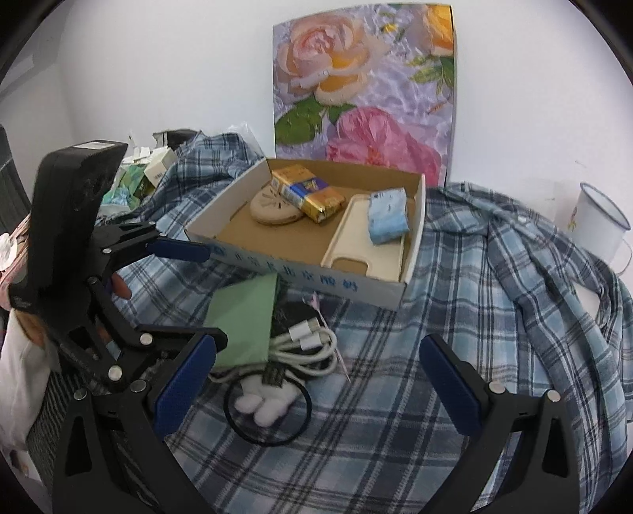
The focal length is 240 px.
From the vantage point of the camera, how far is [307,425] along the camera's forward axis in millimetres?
128

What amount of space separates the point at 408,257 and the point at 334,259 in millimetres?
72

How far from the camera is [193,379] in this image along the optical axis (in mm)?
81

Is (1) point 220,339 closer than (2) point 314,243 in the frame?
Yes

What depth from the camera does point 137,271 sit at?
0.898ft

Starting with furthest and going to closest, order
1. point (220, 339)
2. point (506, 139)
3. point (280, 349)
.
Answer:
point (506, 139) → point (280, 349) → point (220, 339)

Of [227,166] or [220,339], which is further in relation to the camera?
[227,166]

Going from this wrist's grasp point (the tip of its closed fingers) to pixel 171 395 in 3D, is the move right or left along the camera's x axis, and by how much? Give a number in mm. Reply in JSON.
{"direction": "left", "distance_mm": 51}

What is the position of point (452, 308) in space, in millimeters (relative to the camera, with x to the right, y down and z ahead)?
(115, 38, 181)

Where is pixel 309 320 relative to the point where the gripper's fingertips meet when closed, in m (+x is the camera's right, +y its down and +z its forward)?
(-0.006, 0.002, 0.033)

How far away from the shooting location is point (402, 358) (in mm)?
158

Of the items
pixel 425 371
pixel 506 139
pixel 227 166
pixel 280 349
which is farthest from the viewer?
pixel 227 166

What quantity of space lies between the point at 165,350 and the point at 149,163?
0.494 m

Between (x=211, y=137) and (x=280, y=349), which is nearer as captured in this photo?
(x=280, y=349)

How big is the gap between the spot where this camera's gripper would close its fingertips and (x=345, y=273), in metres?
0.060

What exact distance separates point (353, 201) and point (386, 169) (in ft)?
0.198

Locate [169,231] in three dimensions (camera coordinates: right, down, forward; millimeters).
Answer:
(-223, -49, 317)

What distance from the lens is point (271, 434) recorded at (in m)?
0.130

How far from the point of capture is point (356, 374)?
157mm

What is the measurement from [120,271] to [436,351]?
39.4cm

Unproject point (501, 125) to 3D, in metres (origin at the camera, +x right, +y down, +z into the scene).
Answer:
(0.271, -0.204, 0.234)

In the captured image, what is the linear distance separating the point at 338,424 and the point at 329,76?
0.406m

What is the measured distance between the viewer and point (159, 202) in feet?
1.135

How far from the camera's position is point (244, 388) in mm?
138

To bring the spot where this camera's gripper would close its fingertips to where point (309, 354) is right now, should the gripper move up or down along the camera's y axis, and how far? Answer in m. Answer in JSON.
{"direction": "down", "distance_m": 0.024}

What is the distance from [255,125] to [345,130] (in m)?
0.239

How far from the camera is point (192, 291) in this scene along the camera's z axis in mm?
234
